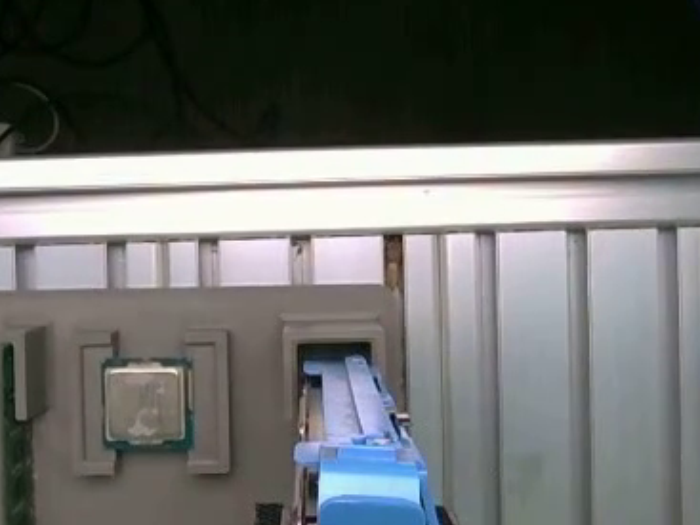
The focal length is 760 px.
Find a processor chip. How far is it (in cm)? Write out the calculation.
Pixel: (144, 388)
Edge pixels: (146, 359), (146, 447)
Apparent span = 447 - 359 = 88 px
True span ≈ 3.6 cm
Depth = focal length * true span / apparent span = 760 * 3.6 / 88 = 31.1 cm
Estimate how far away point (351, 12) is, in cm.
113.9
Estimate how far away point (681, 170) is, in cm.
32.4
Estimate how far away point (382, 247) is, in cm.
32.7
